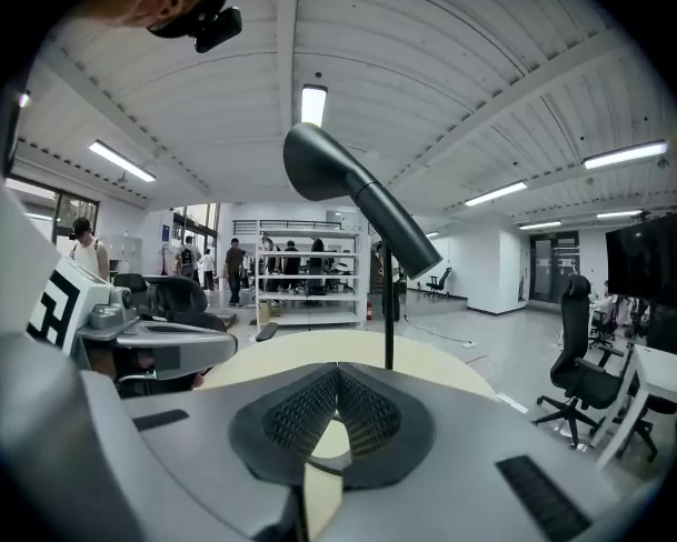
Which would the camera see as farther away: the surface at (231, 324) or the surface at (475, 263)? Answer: The surface at (475, 263) is further away.
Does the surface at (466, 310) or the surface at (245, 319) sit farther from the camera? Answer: The surface at (466, 310) is deeper.
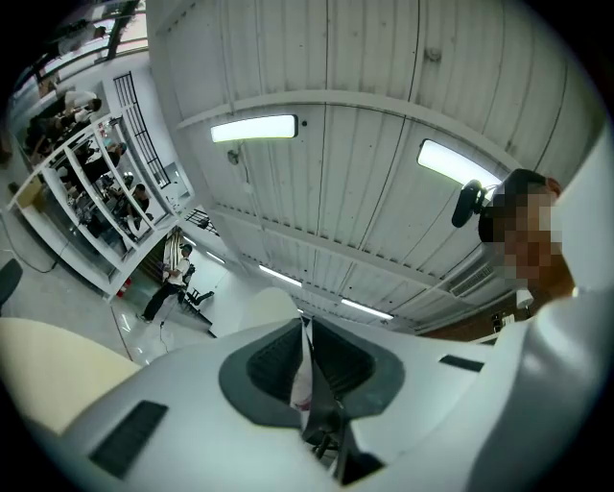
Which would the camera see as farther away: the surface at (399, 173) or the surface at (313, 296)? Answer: The surface at (313, 296) is further away.
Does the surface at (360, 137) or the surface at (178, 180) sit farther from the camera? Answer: The surface at (178, 180) is deeper.
